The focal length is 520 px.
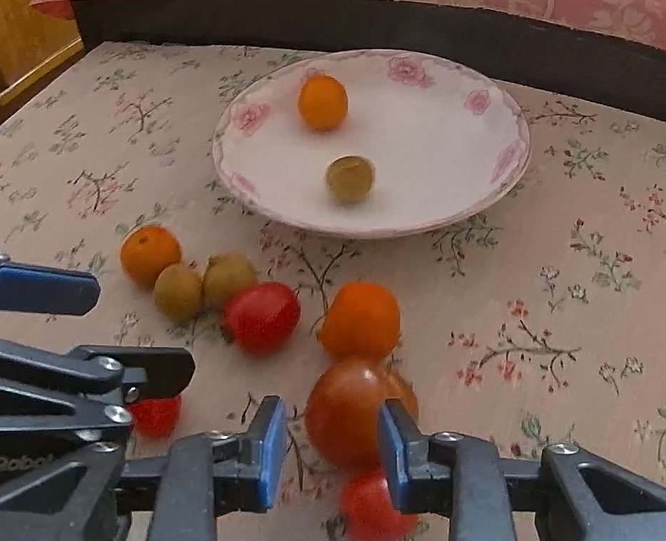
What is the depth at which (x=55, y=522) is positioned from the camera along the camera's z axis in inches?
2.33

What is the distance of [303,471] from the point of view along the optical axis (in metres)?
0.20

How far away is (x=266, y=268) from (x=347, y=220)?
50 mm

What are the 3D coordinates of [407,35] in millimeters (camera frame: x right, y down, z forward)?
(58, -183, 380)

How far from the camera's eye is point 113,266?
28.1 centimetres

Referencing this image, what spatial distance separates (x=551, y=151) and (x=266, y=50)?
25.3 cm

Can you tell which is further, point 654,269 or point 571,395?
point 654,269

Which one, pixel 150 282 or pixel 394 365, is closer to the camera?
pixel 394 365

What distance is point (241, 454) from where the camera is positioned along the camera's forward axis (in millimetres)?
102

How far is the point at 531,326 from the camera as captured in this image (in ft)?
0.78

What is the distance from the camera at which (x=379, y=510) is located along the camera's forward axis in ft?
0.55

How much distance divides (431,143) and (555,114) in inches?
4.21

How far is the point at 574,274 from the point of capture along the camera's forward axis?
9.96 inches

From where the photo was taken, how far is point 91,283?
19.4 cm

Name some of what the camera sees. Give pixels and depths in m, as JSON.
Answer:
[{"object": "large dark tomato", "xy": [353, 420], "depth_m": 0.180}]

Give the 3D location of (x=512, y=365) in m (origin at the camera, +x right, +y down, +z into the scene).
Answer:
(0.080, 0.042, 0.223)

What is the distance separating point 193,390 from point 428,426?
105mm

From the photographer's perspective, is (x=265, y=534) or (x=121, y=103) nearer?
(x=265, y=534)
